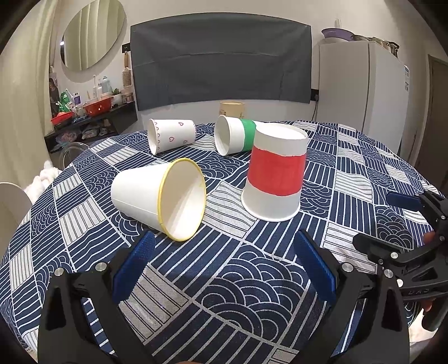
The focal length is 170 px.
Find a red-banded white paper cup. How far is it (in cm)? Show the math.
Pixel: (273, 188)
Edge pixels: (248, 168), (303, 175)
Apparent span = √((303 − 248)² + (175 − 168)²) = 55 px
Physical span ≈ 5.8 cm
Distance = focal length × physical span ÷ apparent span = 170 × 5.8 ÷ 55 = 17.9 cm
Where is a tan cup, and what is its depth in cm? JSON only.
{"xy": [234, 109], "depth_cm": 32.3}
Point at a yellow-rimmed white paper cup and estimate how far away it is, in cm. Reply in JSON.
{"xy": [181, 197], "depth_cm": 17.6}
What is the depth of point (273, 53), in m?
0.821
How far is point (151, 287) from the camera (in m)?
0.117
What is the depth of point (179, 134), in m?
0.323
